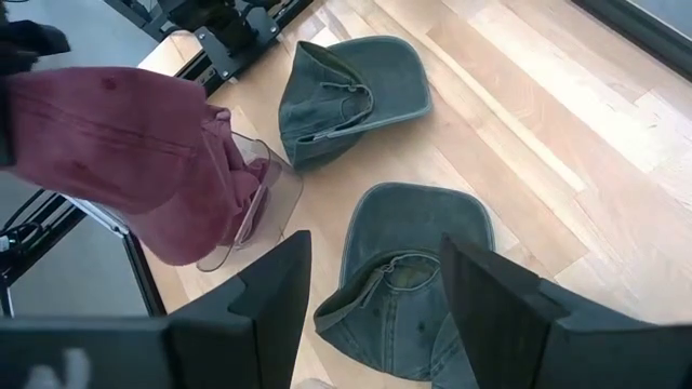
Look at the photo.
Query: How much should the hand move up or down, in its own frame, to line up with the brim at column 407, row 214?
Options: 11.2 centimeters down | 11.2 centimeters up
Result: 11.2 centimeters down
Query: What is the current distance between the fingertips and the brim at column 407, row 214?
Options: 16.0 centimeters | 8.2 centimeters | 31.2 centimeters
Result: 31.2 centimeters
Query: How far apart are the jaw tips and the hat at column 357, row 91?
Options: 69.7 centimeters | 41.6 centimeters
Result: 41.6 centimeters
